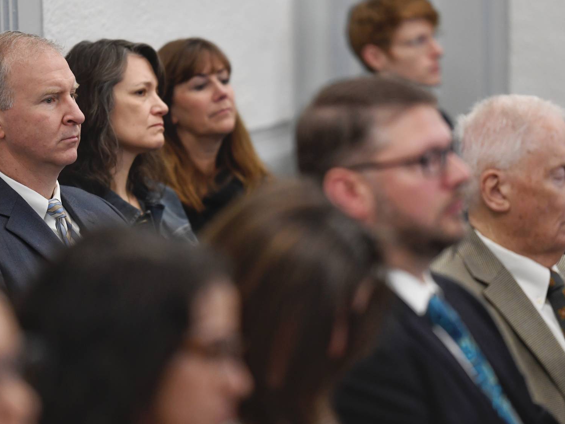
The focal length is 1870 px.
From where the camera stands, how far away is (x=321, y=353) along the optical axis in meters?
2.54

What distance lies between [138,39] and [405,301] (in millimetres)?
4801

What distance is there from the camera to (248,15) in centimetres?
996

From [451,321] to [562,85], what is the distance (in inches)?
300

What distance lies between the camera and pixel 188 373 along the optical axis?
2090mm

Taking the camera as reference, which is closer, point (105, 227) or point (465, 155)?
point (105, 227)

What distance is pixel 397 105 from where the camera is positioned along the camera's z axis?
11.3 ft

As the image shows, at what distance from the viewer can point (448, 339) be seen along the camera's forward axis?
3368 mm

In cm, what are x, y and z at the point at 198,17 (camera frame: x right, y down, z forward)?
(-40, -92, 883)

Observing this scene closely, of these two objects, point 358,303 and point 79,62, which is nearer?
point 358,303

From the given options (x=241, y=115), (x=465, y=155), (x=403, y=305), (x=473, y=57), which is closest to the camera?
(x=403, y=305)

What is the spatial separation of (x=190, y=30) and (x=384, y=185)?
5451mm

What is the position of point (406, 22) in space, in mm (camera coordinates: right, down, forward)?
(672, -1031, 10195)

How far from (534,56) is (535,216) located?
21.1 ft

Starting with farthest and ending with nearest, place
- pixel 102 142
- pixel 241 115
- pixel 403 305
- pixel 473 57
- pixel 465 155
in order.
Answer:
pixel 473 57 → pixel 241 115 → pixel 102 142 → pixel 465 155 → pixel 403 305

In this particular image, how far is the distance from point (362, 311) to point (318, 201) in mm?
172

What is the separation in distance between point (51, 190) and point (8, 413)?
372cm

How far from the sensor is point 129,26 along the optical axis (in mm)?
7731

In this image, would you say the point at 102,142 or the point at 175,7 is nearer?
the point at 102,142

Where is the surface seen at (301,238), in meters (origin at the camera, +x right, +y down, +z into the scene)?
(0.03, 0.04, 2.56)

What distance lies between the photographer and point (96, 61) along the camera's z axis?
6.66 m

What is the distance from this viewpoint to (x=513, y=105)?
16.2 feet

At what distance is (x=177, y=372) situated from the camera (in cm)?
208
